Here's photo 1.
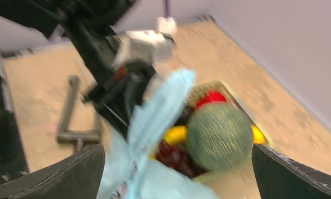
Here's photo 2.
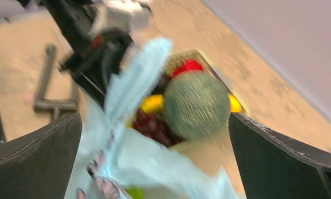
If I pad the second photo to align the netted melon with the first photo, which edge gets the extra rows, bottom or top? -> top
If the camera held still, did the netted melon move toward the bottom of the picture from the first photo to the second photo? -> no
